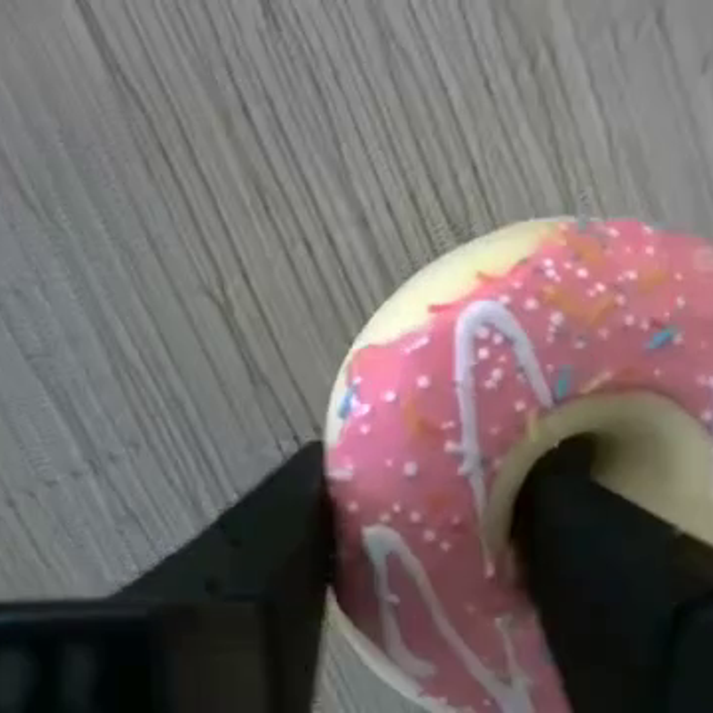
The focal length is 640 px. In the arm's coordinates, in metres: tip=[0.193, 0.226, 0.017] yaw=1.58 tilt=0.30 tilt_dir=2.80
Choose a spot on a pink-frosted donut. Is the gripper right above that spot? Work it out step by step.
Pink-frosted donut: pixel (575, 422)
Going straight down, the gripper lands at: (432, 479)
Offset right in the picture ≈ 0.017 m
Offset up in the picture ≈ 0.012 m
Picture right, in the arm's axes = (cos(yaw), sin(yaw)) = (cos(1.58), sin(1.58)) = (-0.009, 1.000)
Picture up, in the arm's axes = (-sin(yaw), cos(yaw)) = (-1.000, -0.009)
Move = offset right × picture right + offset up × picture up = 0.017 × (-0.009, 1.000) + 0.012 × (-1.000, -0.009) = (-0.012, 0.017) m
Goal = tip + move = (0.193, 0.226) + (-0.012, 0.017) = (0.181, 0.243) m
Distance to move = √((-0.012)² + 0.017²) = 0.021 m
Lined up (within 0.02 m)? 0.021 ≥ 0.02, so no
